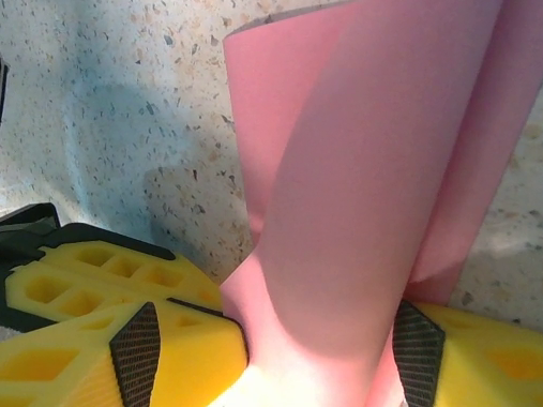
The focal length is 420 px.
Input: Robot, how far are your fingertips from the curled paper at x=409, y=120?
Options: 8.5 inches | 3.3 inches | 2.1 inches | 5.3 inches
Output: 2.1 inches
